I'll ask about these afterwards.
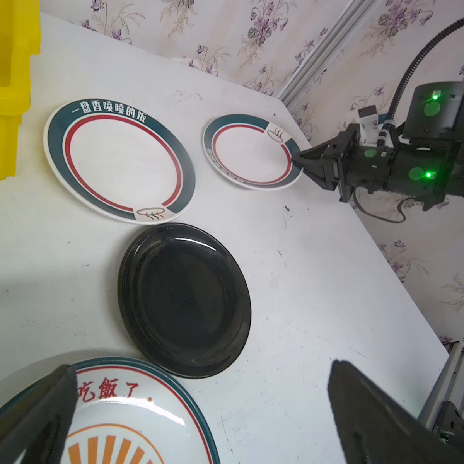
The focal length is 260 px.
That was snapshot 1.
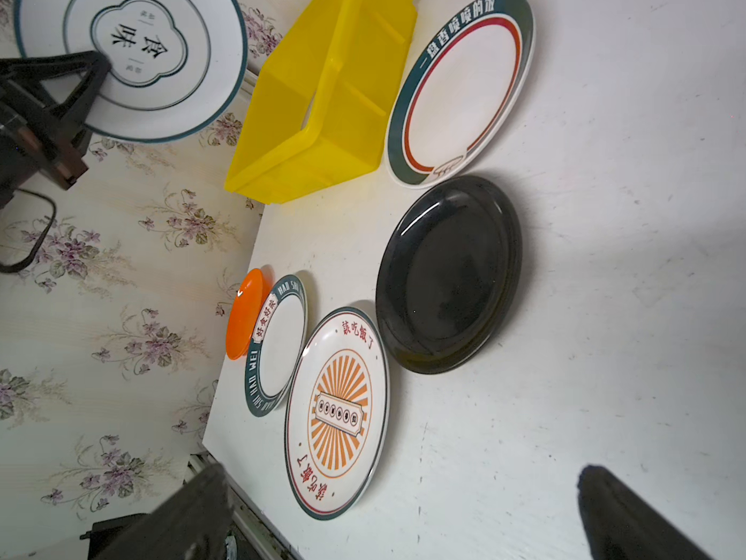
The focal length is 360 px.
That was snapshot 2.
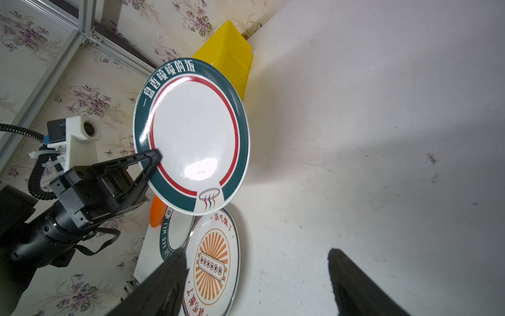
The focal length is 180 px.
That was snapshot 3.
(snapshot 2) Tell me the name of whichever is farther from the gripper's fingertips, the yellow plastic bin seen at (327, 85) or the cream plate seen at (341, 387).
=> the yellow plastic bin
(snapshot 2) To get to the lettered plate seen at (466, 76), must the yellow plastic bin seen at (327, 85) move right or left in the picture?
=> right
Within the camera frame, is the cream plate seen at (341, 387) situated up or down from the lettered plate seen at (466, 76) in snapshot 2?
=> down
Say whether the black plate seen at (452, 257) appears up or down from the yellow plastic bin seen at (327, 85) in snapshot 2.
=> down
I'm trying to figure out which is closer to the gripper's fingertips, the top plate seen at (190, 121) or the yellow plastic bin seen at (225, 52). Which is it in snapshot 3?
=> the top plate
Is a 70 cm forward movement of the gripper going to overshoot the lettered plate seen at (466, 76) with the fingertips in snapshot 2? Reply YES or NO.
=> YES
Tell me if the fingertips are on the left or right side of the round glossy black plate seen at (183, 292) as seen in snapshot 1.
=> right
